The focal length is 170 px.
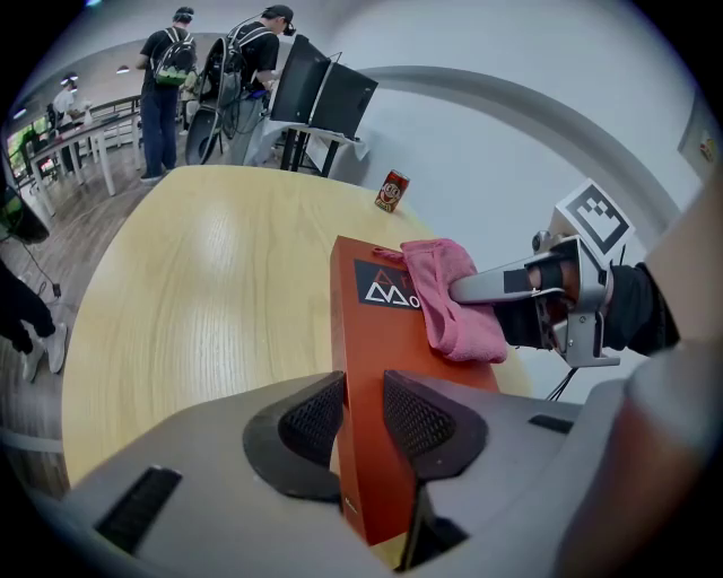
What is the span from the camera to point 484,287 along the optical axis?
137 millimetres

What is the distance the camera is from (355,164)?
1.562 metres

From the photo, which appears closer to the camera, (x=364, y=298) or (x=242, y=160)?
(x=364, y=298)

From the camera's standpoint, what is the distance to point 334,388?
0.321 feet

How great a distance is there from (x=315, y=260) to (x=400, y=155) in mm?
1389

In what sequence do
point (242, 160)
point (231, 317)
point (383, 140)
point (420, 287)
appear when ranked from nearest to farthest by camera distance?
1. point (231, 317)
2. point (420, 287)
3. point (242, 160)
4. point (383, 140)

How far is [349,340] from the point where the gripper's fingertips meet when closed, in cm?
2.4

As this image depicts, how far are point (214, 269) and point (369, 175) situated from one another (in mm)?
1648

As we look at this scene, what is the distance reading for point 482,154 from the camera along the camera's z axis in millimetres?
661

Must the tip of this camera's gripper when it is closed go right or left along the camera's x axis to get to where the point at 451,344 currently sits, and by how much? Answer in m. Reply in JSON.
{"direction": "right", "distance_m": 0.070}

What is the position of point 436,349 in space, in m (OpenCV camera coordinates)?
(0.067, 0.055, 0.139)

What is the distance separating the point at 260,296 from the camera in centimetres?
14.1

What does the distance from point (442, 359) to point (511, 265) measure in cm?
10.3

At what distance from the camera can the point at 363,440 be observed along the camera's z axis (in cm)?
7.7

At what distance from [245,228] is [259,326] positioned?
0.437 feet

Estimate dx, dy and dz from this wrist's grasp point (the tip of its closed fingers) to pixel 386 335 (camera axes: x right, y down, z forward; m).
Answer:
(0.012, -0.016, 0.019)

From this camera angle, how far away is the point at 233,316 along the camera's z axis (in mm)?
121

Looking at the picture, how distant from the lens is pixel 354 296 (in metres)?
0.140

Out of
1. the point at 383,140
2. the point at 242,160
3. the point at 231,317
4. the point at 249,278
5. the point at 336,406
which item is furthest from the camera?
the point at 383,140

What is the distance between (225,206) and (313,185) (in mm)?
190

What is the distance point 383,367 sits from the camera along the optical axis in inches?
4.38

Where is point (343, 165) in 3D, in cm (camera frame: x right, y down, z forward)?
(-19.8, -142.0, 172.2)

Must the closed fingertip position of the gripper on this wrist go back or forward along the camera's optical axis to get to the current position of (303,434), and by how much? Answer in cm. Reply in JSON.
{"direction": "back", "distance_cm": 4.2}

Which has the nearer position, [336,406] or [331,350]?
[336,406]

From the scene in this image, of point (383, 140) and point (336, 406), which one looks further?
point (383, 140)

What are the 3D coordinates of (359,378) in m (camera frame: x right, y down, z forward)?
(-0.001, 0.059, 0.102)

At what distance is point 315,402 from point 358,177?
6.153ft
